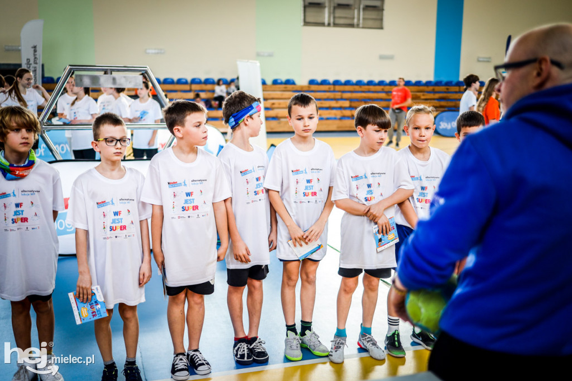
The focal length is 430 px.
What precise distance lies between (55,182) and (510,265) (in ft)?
8.39

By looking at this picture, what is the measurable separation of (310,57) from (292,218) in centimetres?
1713

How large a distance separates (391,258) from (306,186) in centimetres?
74

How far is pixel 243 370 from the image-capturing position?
262cm

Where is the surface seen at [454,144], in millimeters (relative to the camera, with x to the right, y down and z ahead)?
(5008, -1372, 12769)

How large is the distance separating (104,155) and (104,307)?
86 centimetres

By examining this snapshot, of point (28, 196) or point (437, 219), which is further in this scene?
point (28, 196)

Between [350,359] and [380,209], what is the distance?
38.9 inches

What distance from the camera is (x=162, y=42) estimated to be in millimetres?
17106

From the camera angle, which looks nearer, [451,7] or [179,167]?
[179,167]

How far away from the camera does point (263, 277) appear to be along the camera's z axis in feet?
9.44

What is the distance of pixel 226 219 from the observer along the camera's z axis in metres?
2.68

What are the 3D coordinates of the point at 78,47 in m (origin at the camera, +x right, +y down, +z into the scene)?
(-7.80, -5.39, 16.17)

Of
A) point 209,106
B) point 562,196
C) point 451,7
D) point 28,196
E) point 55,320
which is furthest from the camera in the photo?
point 451,7

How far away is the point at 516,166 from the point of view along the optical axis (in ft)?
3.05

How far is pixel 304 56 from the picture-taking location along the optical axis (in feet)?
61.7

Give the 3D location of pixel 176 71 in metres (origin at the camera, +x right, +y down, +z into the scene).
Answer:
(-4.46, -4.83, 17.45)

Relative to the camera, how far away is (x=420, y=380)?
1.05 m

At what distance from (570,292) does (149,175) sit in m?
2.15

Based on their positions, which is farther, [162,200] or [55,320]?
[55,320]

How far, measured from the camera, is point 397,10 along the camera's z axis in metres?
19.2

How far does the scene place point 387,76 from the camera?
1986 centimetres

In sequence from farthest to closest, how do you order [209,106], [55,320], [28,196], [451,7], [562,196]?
[451,7], [209,106], [55,320], [28,196], [562,196]
